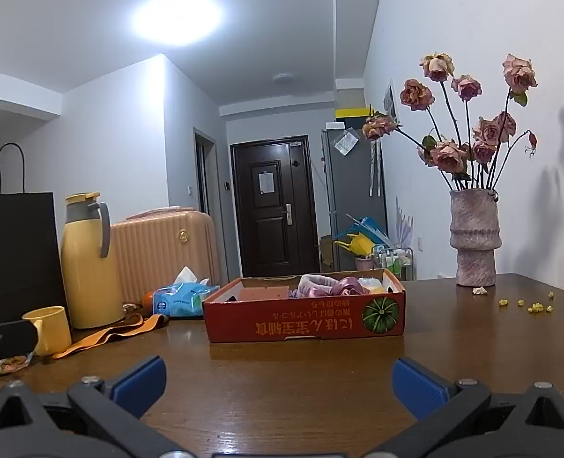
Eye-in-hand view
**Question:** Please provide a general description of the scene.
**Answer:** The photograph shows an indoor living space with a brown tabletop in the foreground, on which there are an open cardboard box, a vase of flowers, a yellow jug and a yellow mug. A suitcase stands behind the items on the left, and a dark door is visible in the background. The parts of a robotic gripper appear along the lower edge of the view.

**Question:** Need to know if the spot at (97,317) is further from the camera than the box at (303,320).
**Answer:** Yes.

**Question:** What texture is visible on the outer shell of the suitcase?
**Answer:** Ridged vertical grooves

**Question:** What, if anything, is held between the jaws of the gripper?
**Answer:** Nothing

